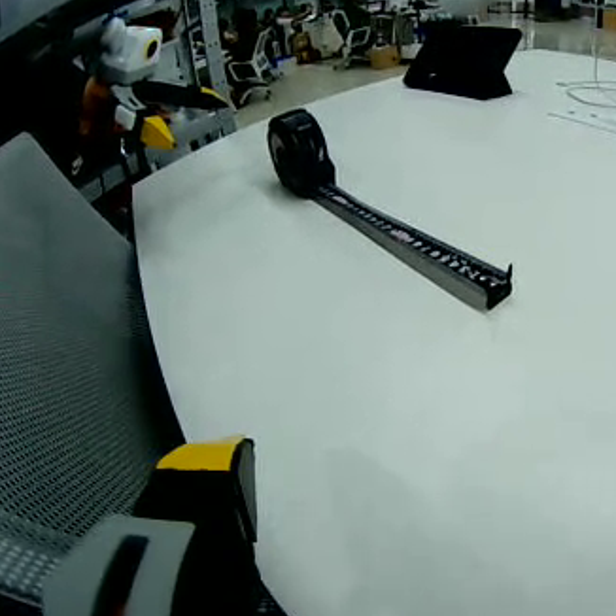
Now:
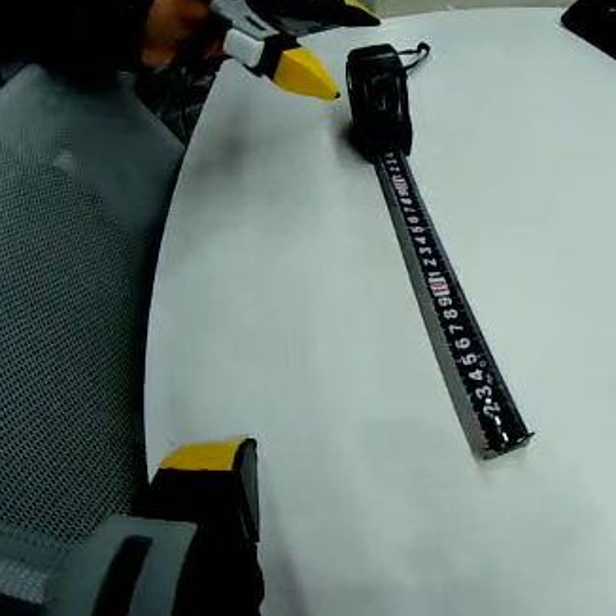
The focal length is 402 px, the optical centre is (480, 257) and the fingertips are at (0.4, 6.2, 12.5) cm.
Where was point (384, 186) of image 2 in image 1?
[328, 207]
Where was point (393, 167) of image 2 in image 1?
[329, 193]
